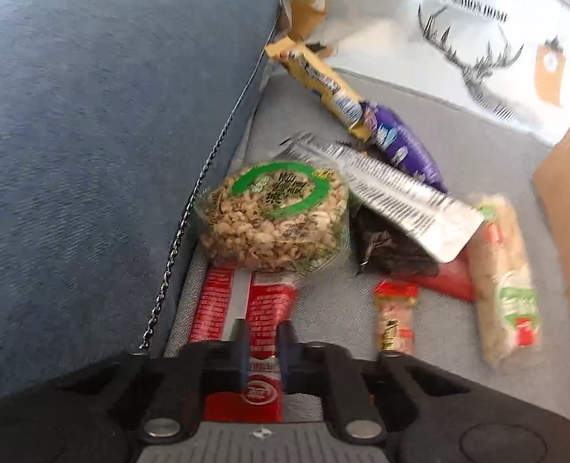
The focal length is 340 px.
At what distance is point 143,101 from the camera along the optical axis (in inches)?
4.44

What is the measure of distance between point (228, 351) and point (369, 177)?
0.156m

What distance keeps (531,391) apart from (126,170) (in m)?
0.261

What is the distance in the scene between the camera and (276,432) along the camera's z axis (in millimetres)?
60

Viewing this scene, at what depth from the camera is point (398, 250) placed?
19.4 centimetres

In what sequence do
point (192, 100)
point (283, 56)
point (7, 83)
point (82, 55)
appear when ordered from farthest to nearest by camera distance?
point (283, 56)
point (192, 100)
point (82, 55)
point (7, 83)

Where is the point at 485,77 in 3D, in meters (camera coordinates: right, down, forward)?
(0.294, -0.225, 0.398)

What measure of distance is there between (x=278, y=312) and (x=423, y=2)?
458 millimetres

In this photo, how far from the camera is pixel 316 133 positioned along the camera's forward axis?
0.280 meters

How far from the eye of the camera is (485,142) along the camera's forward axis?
0.304 meters

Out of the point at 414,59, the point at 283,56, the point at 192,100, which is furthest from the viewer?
the point at 414,59

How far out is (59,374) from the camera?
75 millimetres

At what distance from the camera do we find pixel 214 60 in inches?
6.92

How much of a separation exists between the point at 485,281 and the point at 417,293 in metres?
0.047

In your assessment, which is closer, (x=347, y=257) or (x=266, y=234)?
(x=266, y=234)

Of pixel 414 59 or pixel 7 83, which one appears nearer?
pixel 7 83

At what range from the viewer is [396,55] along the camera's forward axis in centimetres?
37.4

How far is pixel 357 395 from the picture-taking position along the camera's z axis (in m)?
0.072

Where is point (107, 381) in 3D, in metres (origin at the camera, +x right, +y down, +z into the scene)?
(-0.050, 0.042, 0.080)

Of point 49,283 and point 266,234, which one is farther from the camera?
point 266,234

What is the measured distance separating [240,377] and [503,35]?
57.6 centimetres

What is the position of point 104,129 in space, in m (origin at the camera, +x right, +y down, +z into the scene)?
(-0.056, -0.033, 0.094)

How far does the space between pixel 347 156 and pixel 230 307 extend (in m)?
0.132
